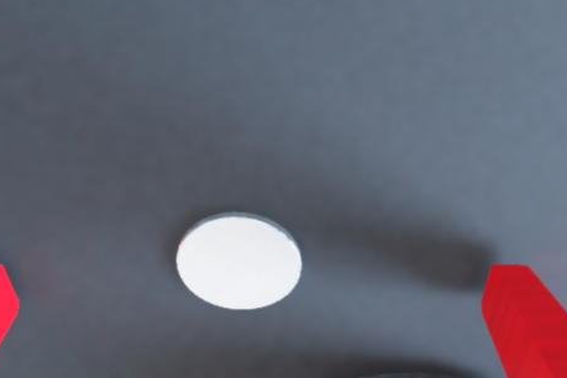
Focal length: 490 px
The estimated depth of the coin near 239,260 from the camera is 4 inches.
